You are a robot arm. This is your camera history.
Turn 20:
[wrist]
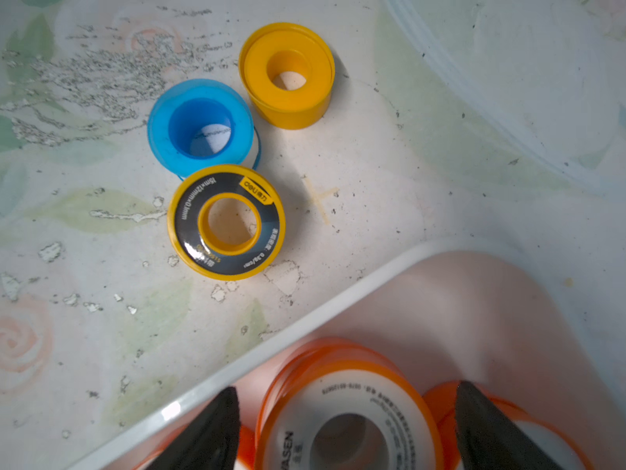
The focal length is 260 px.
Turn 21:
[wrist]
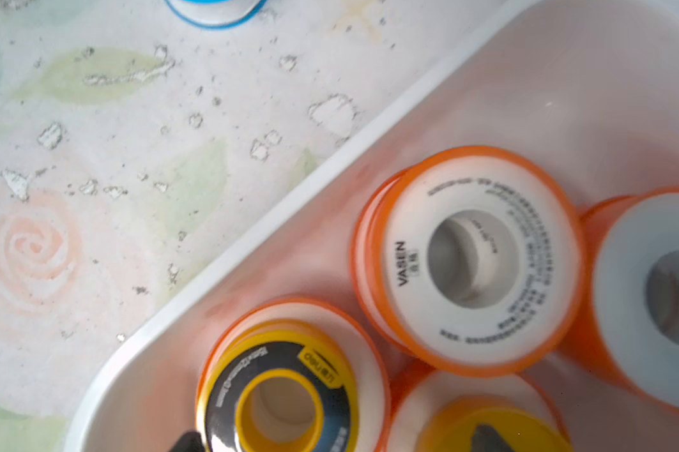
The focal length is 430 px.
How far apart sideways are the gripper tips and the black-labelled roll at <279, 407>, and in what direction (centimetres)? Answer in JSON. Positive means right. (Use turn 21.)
{"right_cm": -1.8}
